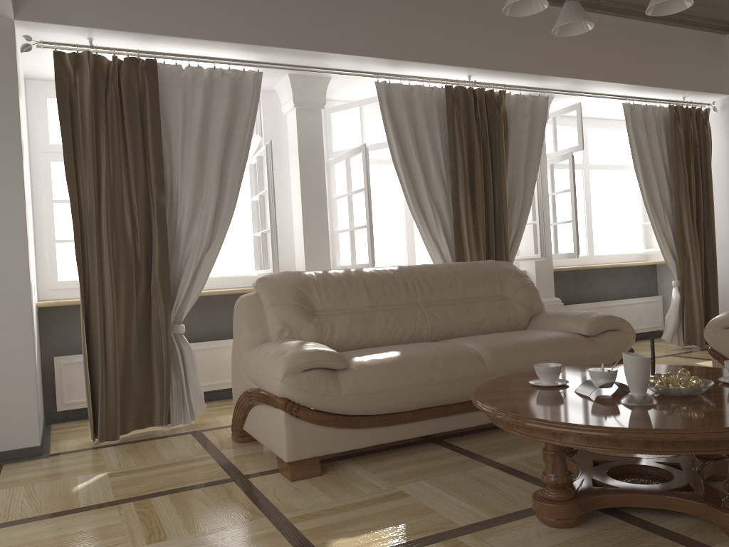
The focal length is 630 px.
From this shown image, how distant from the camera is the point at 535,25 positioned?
4.85 m

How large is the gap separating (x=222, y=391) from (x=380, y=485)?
7.70ft

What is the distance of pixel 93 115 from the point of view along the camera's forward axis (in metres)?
3.55

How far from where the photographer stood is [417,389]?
2912mm

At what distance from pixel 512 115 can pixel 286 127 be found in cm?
177

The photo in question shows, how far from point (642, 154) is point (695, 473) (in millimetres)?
4009

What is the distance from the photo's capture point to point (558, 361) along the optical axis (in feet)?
10.8

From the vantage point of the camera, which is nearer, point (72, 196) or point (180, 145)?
point (72, 196)

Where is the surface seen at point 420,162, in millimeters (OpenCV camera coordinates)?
(403, -798, 4550)

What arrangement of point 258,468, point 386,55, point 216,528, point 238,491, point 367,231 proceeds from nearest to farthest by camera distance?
point 216,528, point 238,491, point 258,468, point 386,55, point 367,231

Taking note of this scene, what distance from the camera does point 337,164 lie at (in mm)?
5065

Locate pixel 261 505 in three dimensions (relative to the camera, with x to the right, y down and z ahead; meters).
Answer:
(-0.40, 0.89, 2.42)

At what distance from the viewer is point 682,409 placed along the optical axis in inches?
76.4

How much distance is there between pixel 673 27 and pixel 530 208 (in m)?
2.03

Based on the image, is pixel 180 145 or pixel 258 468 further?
pixel 180 145

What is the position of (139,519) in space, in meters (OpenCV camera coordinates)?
(-0.84, 0.92, 2.35)

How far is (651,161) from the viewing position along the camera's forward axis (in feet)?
18.3

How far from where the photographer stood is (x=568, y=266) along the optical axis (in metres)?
6.15

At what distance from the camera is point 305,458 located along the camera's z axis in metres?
2.72

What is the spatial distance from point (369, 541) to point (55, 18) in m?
3.11

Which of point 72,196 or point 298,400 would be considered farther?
point 72,196

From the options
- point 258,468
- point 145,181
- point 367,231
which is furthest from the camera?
point 367,231

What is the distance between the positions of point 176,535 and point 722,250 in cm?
566
